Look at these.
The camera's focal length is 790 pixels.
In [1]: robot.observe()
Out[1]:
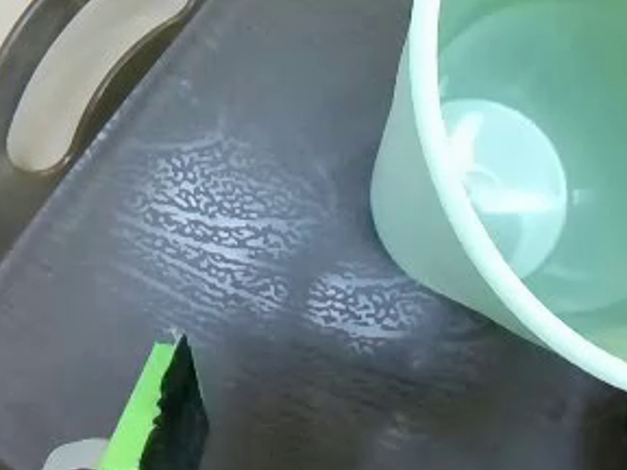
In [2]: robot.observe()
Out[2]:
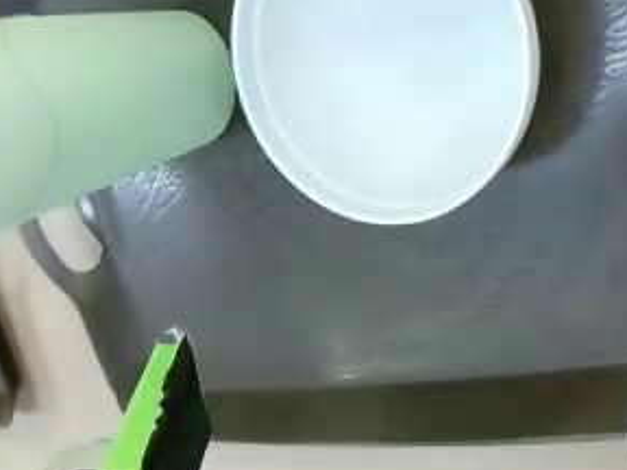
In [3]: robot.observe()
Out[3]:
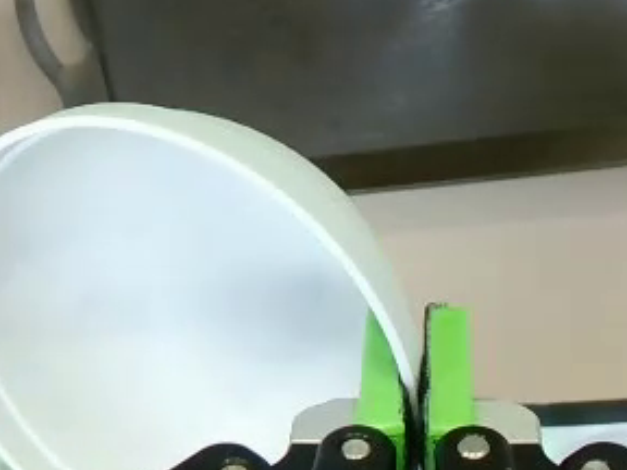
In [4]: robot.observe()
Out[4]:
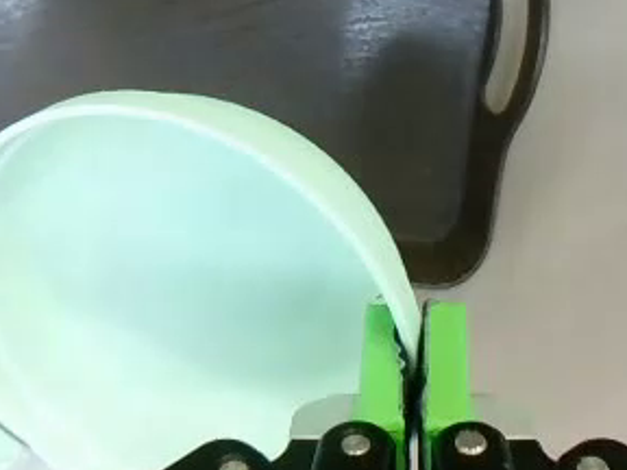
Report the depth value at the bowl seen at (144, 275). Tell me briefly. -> Approximately 0.185 m.
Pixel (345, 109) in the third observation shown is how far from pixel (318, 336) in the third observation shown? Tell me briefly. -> About 0.299 m.
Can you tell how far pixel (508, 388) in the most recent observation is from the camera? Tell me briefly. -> Somewhere near 0.471 m.
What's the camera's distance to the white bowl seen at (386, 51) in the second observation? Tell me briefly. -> The white bowl seen at (386, 51) in the second observation sits about 0.303 m away.
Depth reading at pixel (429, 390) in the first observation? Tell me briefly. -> 0.248 m, roughly.
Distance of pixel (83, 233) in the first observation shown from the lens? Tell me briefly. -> Roughly 0.248 m from the viewpoint.
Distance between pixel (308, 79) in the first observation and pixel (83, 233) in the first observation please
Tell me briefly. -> Approximately 0.088 m.
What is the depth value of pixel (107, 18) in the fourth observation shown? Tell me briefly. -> 0.466 m.
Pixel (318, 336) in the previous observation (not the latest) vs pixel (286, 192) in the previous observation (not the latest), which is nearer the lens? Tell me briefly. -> Pixel (286, 192) in the previous observation (not the latest), by the look of it.
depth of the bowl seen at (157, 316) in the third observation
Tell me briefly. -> I'd say 0.187 m.
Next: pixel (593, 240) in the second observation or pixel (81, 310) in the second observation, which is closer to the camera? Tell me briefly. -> Pixel (593, 240) in the second observation is closer.
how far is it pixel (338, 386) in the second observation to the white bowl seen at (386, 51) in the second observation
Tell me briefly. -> The distance is about 0.166 m.
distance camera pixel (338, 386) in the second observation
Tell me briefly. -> It's about 0.382 m away.
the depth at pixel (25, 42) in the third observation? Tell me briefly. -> The depth is 0.527 m.
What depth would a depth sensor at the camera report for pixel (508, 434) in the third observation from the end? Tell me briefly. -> About 0.305 m from the camera.
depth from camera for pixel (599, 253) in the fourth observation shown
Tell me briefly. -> Approximately 0.434 m.
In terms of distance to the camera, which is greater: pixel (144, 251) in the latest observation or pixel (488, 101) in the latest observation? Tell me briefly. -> Pixel (488, 101) in the latest observation, I'd say.
